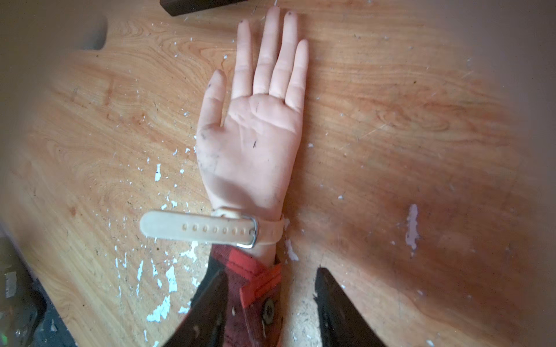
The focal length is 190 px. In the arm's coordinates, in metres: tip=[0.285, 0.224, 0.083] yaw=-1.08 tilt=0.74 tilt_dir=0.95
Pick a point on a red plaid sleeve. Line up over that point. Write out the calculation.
Red plaid sleeve: pixel (253, 317)
Going straight down, the gripper lands at: (305, 251)
Offset right in the picture ≈ -0.025 m
Offset up in the picture ≈ -0.031 m
Picture right, in the arm's axes = (cos(yaw), sin(yaw)) = (cos(-1.08), sin(-1.08)) = (0.471, -0.882)
Picture up, in the arm's axes = (-sin(yaw), cos(yaw)) = (0.882, 0.471)
Move = offset right × picture right + offset up × picture up = -0.025 × (0.471, -0.882) + (-0.031) × (0.882, 0.471) = (-0.039, 0.007) m
Target = tip + move = (0.285, 0.224) + (-0.039, 0.007) = (0.246, 0.231) m
Length of the move = √((-0.039)² + 0.007²) = 0.040 m
Already lined up (within 0.02 m)? 0.040 ≥ 0.02, so no
